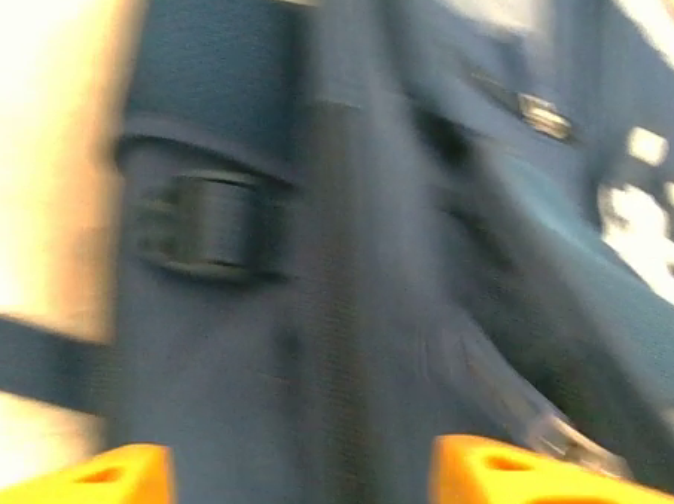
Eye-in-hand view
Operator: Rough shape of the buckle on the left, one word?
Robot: Rectangular
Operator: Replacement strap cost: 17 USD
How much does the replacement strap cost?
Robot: 17 USD
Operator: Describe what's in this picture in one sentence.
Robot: A blurry close-up of a dark blue fabric bag with straps, a buckle and zips, with two orange gripper tips at the bottom edge.
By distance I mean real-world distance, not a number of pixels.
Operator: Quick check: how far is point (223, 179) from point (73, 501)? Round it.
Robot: 13 centimeters.
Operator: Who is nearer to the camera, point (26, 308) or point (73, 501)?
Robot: Point (73, 501).
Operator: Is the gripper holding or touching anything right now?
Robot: The gripper's fingers are open and nothing is held between their tips.
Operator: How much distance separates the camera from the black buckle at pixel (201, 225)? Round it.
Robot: 18 centimeters.
